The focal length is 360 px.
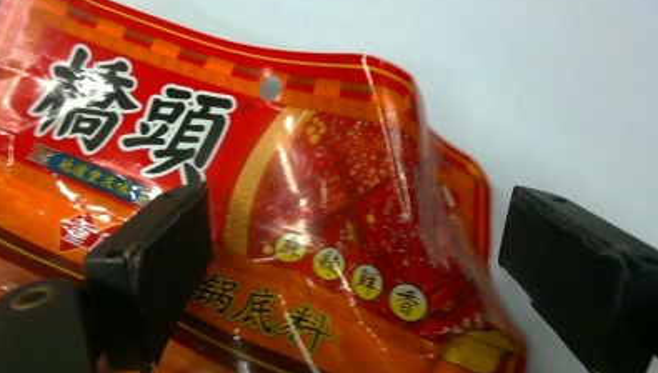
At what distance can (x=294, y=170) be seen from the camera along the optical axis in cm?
9.9

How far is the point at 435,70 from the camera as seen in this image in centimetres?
14.4

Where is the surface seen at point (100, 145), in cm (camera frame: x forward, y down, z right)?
(10.9, -1.3, -7.1)

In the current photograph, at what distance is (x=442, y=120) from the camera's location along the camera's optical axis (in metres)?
0.13

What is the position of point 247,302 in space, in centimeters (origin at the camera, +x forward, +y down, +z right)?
(8.9, 2.9, -2.0)

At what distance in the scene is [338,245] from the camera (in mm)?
92

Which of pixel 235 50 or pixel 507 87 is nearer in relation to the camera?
pixel 235 50

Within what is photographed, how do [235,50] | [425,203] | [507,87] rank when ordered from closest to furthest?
[425,203]
[235,50]
[507,87]

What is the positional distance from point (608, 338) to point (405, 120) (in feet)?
0.19

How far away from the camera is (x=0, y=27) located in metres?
0.11

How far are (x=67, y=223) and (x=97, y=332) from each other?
57 mm

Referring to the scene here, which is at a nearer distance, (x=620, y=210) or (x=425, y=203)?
(x=425, y=203)

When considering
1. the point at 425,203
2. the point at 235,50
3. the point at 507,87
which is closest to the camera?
the point at 425,203

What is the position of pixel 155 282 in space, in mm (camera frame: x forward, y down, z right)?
(64, 17, -31)

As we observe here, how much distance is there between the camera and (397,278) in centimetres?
8.7

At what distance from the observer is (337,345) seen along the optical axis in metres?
0.09

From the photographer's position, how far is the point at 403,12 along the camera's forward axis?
15.9cm

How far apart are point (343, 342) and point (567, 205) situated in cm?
5.8

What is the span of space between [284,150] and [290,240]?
2.5 centimetres

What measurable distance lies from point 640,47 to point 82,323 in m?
0.20

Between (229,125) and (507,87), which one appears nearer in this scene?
(229,125)

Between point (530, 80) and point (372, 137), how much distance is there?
0.283ft

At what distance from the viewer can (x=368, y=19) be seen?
158mm
